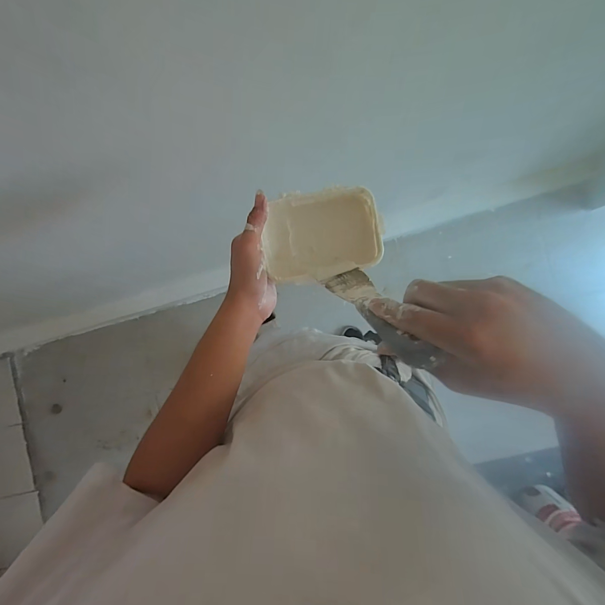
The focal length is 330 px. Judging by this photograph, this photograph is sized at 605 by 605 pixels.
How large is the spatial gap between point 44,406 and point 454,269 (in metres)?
1.955

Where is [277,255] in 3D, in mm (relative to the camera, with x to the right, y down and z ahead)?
(-31, -58, 412)

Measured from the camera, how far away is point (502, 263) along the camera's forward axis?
1.543 metres

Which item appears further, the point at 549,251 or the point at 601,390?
the point at 549,251

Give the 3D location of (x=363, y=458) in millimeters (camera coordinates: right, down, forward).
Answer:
(46, 118, 254)

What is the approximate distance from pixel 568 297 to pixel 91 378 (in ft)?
7.688

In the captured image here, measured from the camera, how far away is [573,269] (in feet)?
5.249

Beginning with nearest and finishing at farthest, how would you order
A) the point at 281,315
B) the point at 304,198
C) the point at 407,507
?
the point at 407,507
the point at 304,198
the point at 281,315

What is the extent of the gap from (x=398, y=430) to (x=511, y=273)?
1.560 metres

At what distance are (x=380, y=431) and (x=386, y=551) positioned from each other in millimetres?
108

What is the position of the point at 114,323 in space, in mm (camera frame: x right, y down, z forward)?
(-852, 96, 1518)

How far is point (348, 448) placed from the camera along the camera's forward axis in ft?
0.874

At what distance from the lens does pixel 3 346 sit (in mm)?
1435

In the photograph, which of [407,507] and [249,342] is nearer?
[407,507]

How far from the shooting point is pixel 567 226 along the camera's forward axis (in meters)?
1.480

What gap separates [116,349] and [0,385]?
22.00 inches

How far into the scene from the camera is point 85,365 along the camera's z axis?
1536 mm

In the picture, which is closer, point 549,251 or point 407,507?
point 407,507

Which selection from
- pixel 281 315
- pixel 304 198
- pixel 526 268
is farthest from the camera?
pixel 526 268

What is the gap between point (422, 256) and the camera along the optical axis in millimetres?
1503

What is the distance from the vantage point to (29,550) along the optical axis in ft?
0.750

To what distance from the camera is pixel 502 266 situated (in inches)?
60.95

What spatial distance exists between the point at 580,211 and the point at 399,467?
1695mm
